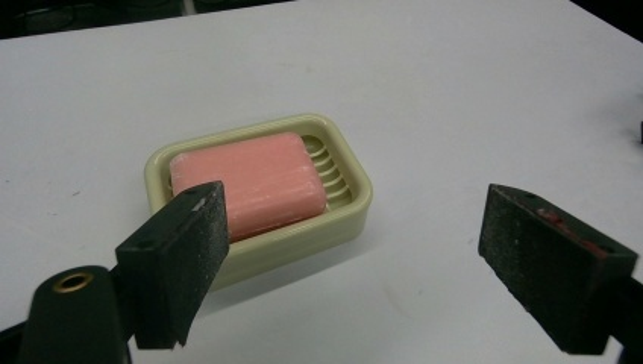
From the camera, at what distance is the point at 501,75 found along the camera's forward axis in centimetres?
33.9

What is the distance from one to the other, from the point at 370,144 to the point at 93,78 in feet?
0.773

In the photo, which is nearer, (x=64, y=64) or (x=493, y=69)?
(x=64, y=64)

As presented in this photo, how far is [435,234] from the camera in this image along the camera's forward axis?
0.219m

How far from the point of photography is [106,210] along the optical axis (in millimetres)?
204

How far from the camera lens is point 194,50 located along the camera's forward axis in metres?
0.306

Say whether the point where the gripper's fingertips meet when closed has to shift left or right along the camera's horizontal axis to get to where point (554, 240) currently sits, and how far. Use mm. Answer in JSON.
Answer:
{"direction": "right", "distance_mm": 40}

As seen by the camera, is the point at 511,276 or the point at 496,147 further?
the point at 496,147

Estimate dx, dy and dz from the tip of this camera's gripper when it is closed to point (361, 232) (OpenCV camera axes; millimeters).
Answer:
(16, 25, 100)

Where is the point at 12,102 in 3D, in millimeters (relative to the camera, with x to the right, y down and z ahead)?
(-232, -60, 246)

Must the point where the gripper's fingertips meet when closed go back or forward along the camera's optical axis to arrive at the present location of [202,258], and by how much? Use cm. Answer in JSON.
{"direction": "back", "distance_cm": 3.5}

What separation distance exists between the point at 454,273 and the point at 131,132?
24.5 centimetres

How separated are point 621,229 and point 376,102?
20.8 cm

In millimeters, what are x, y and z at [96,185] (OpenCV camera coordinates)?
(-147, 2, 213)

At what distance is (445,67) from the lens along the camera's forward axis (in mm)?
335

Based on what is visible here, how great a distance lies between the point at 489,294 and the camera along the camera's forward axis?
19.9cm

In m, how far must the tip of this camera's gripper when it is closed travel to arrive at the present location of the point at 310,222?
0.068

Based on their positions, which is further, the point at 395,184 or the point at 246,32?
the point at 246,32

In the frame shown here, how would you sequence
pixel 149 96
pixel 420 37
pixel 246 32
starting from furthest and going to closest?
1. pixel 420 37
2. pixel 246 32
3. pixel 149 96

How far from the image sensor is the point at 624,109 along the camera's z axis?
1.091 feet

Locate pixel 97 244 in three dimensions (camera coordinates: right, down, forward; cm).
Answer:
(-13.1, 3.7, 19.1)

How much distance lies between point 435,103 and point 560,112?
4.99 inches

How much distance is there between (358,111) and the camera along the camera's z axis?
0.925ft

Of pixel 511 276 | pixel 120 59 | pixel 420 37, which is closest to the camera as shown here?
pixel 511 276

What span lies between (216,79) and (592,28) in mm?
481

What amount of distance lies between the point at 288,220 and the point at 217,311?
63 mm

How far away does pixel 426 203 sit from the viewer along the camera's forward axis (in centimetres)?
23.3
